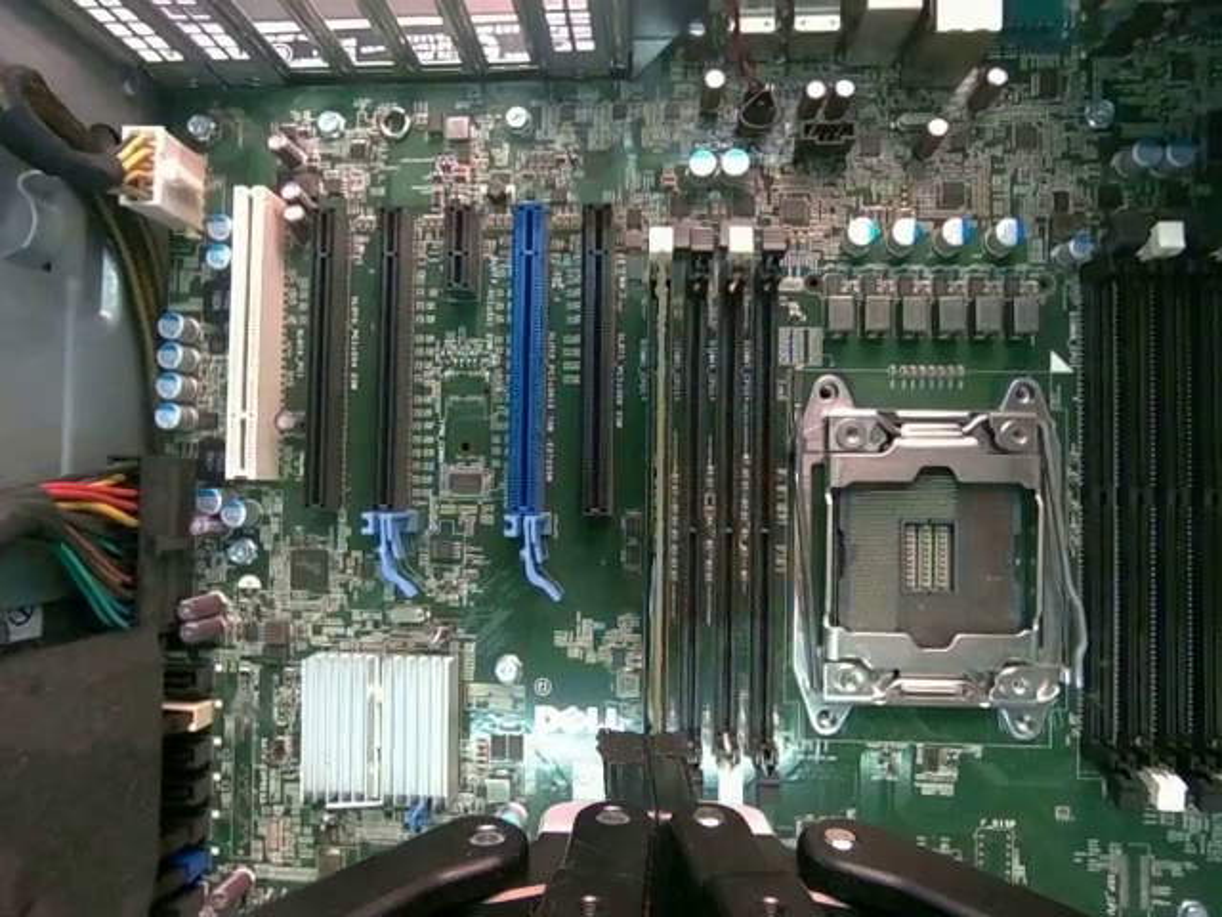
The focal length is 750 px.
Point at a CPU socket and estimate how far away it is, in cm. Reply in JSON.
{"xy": [927, 530], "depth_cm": 21.7}
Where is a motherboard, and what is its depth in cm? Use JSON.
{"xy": [669, 400], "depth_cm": 22.4}
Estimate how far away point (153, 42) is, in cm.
21.4
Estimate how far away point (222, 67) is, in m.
0.227
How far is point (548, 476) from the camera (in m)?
0.226
